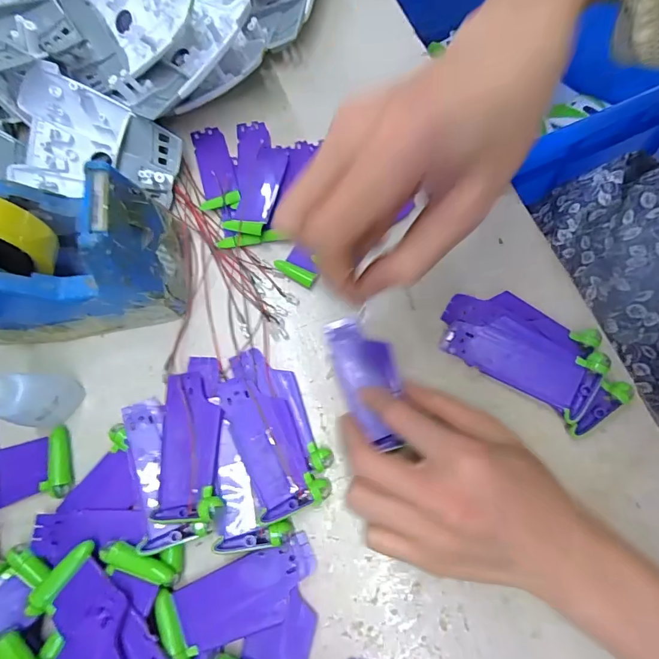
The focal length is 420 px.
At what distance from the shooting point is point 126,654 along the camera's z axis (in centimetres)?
21.8

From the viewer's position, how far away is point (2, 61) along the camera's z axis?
0.272 metres

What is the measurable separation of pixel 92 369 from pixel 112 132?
0.175 m

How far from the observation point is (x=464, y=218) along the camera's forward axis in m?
0.167

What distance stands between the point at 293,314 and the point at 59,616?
215 millimetres

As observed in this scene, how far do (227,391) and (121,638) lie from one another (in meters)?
0.139

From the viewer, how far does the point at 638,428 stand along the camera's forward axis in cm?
25.2

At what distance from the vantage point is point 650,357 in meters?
0.327

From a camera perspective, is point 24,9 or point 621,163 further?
point 621,163

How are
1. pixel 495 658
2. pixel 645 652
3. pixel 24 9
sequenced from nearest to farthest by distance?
1. pixel 645 652
2. pixel 495 658
3. pixel 24 9

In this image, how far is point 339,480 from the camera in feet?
0.854

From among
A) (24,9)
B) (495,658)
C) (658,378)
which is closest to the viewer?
(495,658)

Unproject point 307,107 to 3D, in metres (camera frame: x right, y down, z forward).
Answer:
(-0.018, -0.183, 0.347)

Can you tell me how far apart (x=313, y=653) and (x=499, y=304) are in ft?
0.768

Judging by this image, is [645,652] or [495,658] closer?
[645,652]

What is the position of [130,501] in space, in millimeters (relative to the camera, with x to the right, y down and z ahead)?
(-121, 105, 257)

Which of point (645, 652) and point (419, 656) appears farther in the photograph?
point (419, 656)

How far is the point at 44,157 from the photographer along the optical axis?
0.307 metres

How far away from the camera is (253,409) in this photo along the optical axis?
0.266m

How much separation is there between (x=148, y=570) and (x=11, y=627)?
0.265ft

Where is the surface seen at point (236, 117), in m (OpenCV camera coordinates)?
(-0.075, -0.171, 0.339)

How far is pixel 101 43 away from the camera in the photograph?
305 millimetres

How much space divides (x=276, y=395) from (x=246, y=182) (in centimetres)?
16.3
